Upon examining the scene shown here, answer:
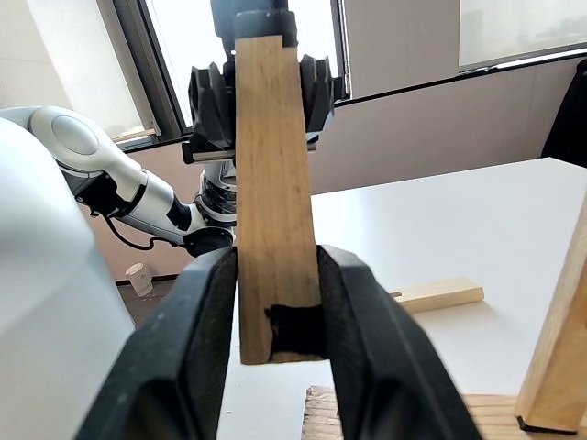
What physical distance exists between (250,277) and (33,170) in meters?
0.23

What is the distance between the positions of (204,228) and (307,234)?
335 millimetres

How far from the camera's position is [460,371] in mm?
273

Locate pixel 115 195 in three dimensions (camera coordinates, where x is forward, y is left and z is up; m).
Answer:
(0.338, 0.210, 0.049)

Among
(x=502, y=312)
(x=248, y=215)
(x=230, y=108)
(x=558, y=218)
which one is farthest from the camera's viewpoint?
(x=558, y=218)

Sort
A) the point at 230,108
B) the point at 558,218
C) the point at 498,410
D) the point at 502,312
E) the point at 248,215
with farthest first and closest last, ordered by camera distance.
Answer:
1. the point at 558,218
2. the point at 502,312
3. the point at 498,410
4. the point at 230,108
5. the point at 248,215

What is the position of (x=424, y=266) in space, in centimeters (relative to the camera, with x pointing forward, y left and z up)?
(42.8, -20.9, -4.6)

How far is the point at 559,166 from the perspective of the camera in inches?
24.97

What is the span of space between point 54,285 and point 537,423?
0.36 m

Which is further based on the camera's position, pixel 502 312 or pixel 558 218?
pixel 558 218

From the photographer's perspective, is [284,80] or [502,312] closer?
[284,80]

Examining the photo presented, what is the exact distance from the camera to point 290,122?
13.0 cm

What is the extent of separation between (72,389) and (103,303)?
70mm

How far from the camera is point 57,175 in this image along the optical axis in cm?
24.5

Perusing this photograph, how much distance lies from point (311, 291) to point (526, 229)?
51.9cm

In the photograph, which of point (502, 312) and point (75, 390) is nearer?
point (75, 390)

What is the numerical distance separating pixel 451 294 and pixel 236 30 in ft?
1.18

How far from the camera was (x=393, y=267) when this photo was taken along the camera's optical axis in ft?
1.46

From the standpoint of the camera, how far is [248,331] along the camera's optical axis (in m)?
0.10

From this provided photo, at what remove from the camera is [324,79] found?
0.14 meters

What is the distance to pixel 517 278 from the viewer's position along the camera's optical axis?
1.190 ft

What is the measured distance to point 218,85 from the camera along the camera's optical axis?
146 millimetres

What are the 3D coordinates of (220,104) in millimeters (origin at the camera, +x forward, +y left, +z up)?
(144, 35, 68)
